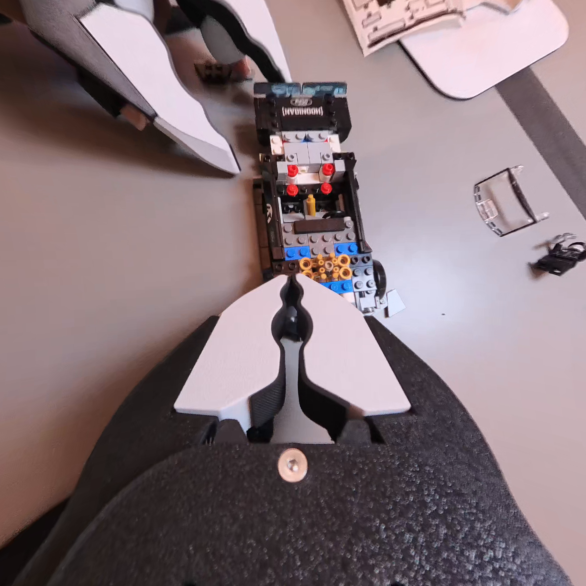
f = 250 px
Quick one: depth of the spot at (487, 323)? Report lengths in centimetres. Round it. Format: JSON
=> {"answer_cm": 19}
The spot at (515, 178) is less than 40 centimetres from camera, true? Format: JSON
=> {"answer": true}
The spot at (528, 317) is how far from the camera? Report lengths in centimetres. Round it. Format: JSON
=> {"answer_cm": 19}
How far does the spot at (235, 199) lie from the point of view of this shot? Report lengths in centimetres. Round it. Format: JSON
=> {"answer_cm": 18}
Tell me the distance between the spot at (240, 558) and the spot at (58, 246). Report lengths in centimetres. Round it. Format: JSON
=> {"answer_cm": 20}
